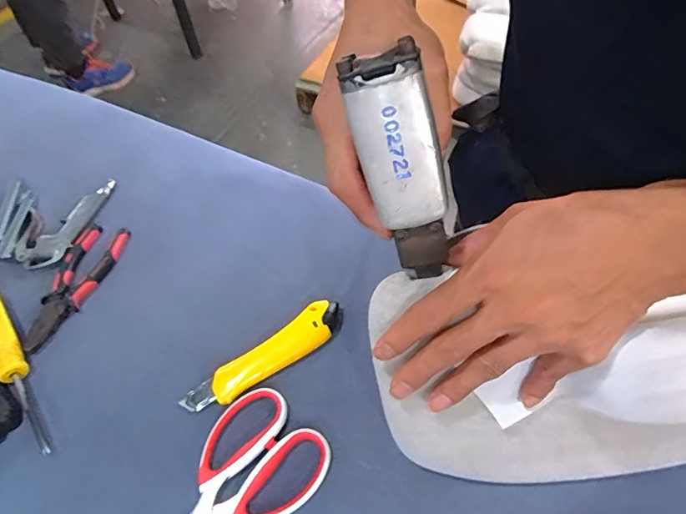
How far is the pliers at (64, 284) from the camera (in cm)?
49.2
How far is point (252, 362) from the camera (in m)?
0.427
